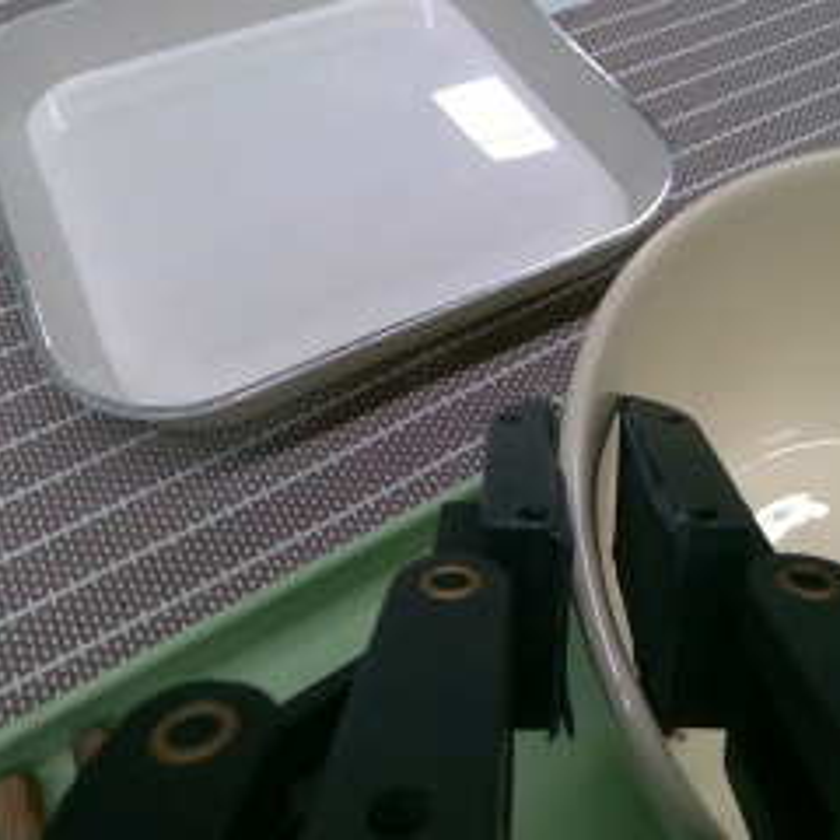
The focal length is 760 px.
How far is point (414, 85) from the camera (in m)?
0.223
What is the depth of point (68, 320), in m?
0.166
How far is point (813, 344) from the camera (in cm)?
13.0
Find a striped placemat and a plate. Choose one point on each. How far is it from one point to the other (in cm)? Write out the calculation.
Striped placemat: at (8, 533), depth ≈ 14.7 cm
Plate: at (299, 176), depth ≈ 20.1 cm
Gap in the image plane ≈ 9.7 cm
Depth gap = 20.1 − 14.7 = 5.4 cm
Total distance = √(gap in the image plane² + depth gap²) = √(9.7² + 5.4²) = 11.1 cm
